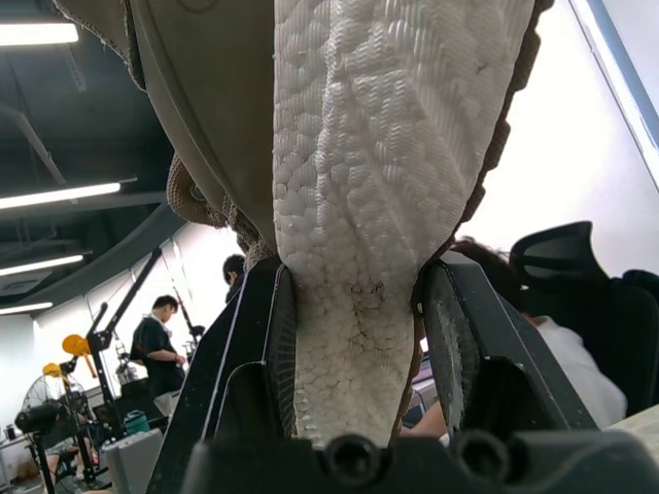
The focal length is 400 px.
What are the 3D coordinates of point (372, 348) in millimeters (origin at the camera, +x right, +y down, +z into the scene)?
(10, 25, 101)

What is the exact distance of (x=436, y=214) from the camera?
8.0 cm

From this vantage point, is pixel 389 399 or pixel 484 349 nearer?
pixel 484 349

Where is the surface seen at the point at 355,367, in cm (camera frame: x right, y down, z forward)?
(0.6, 3.1, 10.3)

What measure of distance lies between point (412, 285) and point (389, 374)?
29 millimetres

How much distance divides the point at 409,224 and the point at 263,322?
33 millimetres

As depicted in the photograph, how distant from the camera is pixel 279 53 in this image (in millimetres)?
70

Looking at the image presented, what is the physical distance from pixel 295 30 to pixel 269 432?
68 millimetres

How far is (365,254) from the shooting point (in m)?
0.081

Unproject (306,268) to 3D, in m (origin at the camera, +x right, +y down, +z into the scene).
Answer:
(-0.005, 0.004, 0.086)

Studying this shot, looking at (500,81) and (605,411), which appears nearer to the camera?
(500,81)

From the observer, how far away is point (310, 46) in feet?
0.220

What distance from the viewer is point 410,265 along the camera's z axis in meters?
0.083

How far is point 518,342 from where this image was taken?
65 millimetres

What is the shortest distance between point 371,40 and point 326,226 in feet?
0.109

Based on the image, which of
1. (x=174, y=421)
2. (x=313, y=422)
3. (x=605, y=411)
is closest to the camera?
(x=174, y=421)

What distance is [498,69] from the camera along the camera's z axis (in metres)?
0.067

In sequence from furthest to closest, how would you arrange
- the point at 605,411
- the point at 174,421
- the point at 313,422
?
the point at 605,411 → the point at 313,422 → the point at 174,421

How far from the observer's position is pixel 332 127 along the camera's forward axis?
0.231 ft

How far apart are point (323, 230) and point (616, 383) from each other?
0.993 metres

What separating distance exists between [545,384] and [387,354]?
46 mm

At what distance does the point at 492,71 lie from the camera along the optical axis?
0.221ft
